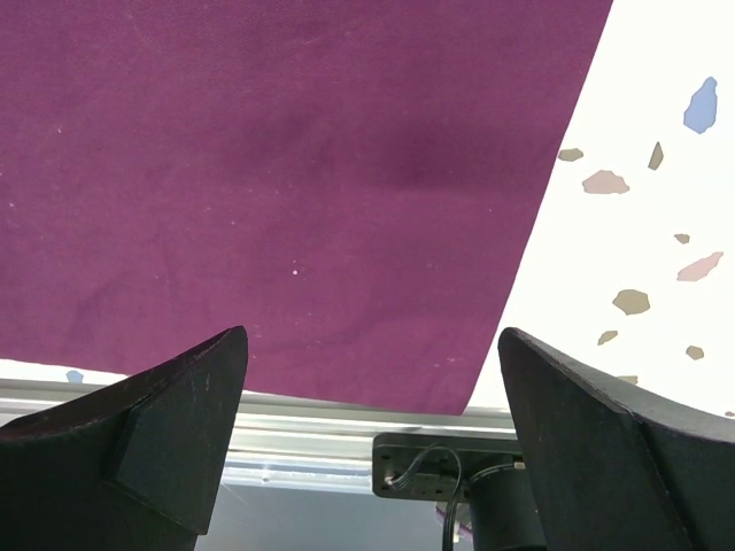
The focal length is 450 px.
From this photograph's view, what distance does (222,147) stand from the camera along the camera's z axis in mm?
193

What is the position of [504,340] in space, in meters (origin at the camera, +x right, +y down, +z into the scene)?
(0.041, 0.018, 0.143)

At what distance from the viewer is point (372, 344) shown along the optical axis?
0.836ft

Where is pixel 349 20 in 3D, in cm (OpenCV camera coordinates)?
(-1.0, -9.5, 16.2)

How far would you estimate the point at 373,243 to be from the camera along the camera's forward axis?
21.6cm

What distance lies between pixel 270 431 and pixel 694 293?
10.68 inches

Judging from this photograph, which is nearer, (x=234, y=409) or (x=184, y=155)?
(x=234, y=409)

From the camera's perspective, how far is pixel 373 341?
25.4cm

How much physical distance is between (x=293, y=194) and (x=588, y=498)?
163mm

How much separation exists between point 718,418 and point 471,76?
0.461ft

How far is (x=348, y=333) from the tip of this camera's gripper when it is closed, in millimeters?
103

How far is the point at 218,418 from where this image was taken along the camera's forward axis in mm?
122

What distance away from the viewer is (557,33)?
0.160 meters

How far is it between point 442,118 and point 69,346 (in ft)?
0.843

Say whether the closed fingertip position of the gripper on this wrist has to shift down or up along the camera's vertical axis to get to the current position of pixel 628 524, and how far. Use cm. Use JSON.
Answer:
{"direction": "down", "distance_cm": 2.2}

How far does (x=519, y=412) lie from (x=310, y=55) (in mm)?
145

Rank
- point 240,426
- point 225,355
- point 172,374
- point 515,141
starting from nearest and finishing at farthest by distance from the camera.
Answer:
point 172,374 < point 225,355 < point 515,141 < point 240,426

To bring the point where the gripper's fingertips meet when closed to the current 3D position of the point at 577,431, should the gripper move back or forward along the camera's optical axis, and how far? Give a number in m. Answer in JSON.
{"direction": "back", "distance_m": 0.058}

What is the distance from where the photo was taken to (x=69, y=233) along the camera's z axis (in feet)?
0.738

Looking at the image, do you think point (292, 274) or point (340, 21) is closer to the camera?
point (340, 21)

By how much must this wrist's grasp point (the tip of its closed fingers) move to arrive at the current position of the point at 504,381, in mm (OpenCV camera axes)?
(42, 14, -6)

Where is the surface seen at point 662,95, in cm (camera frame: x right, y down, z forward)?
(11.0, -7.2, 17.2)

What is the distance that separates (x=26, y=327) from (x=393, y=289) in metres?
0.222

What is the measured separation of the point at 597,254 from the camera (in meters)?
0.215

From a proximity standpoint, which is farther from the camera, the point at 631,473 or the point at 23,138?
the point at 23,138

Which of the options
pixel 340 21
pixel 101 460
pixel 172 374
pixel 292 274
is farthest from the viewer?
pixel 292 274

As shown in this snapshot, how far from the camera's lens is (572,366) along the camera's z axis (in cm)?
10.4
